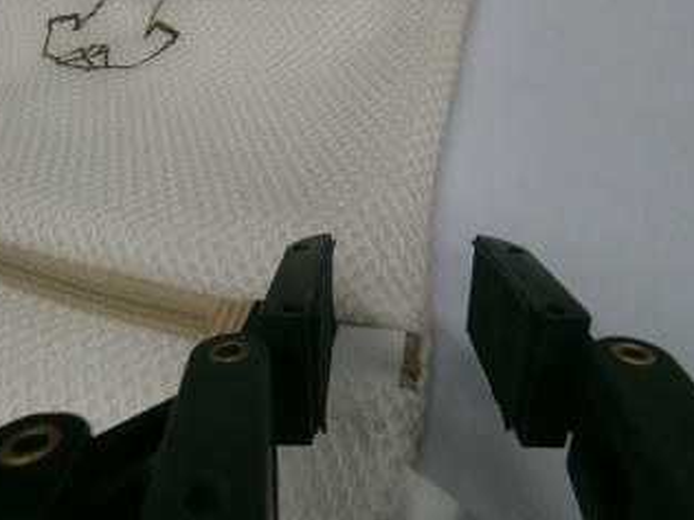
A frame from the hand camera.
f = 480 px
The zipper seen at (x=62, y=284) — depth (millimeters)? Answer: 140 millimetres
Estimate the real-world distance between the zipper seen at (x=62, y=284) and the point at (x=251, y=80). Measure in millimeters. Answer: 103 millimetres
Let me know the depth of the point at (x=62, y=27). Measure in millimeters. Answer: 226 millimetres
